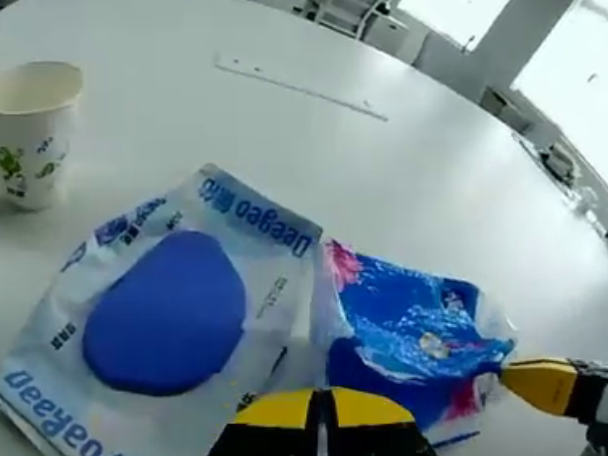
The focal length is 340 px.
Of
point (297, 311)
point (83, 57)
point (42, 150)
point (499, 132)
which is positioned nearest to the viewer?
point (42, 150)

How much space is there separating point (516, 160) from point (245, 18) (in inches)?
34.08

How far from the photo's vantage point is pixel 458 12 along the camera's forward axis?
2.918m

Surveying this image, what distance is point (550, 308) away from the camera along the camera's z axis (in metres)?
0.380

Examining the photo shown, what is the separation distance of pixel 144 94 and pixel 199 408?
0.305 metres

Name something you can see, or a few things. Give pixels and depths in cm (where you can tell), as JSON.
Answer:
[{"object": "white table", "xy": [474, 163], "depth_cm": 62.2}, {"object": "paper cup", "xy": [33, 132]}, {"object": "bright blue printed tissue packet", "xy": [408, 337], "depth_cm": 15.8}]

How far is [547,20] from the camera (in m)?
1.933

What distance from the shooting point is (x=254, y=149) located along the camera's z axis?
32.0cm

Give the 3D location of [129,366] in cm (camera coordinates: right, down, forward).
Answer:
(-8.6, 6.7, 14.2)

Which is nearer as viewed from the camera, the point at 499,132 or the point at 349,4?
the point at 499,132

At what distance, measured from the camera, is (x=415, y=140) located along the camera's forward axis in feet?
1.755

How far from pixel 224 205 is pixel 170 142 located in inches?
3.76

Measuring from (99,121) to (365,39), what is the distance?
3.399m

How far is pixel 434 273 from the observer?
0.309 m

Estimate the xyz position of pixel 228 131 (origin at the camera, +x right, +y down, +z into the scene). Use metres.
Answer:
(-0.076, -0.096, 0.324)

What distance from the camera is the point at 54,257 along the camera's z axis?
0.541 ft

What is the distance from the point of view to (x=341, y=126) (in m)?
0.441

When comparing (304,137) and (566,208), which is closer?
(304,137)
